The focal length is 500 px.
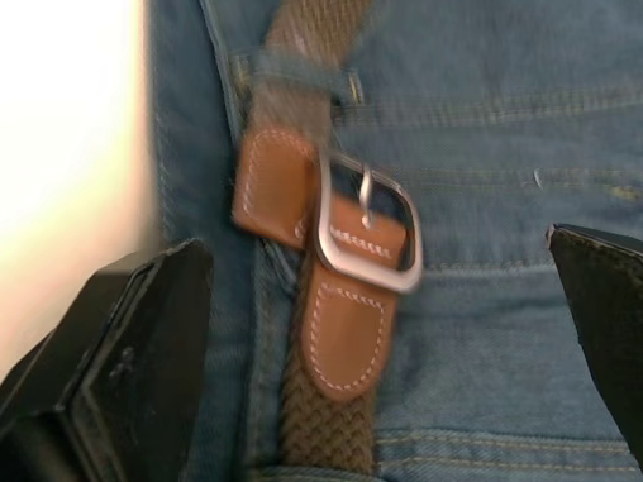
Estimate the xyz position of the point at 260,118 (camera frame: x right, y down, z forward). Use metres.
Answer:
(-0.019, -0.038, 0.155)

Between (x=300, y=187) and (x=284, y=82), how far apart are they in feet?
0.128

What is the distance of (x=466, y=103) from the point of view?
0.204 m

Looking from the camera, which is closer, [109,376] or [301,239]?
[109,376]

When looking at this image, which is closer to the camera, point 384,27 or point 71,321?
point 71,321

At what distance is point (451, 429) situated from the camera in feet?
0.510

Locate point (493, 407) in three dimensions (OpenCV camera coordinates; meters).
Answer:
(0.056, 0.054, 0.161)

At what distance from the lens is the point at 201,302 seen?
0.311 ft

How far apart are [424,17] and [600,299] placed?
0.562 feet

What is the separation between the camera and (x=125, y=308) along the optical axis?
6.8 centimetres

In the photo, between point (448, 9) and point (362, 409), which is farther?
point (448, 9)

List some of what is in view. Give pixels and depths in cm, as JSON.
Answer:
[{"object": "silver buckle", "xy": [366, 222], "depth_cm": 15.4}]

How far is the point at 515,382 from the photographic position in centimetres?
16.5

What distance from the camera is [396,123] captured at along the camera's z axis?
19.2cm

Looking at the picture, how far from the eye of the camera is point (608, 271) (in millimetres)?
79

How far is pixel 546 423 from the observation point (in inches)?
6.42

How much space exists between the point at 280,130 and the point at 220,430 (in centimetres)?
8.8

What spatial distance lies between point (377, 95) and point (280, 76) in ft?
0.154
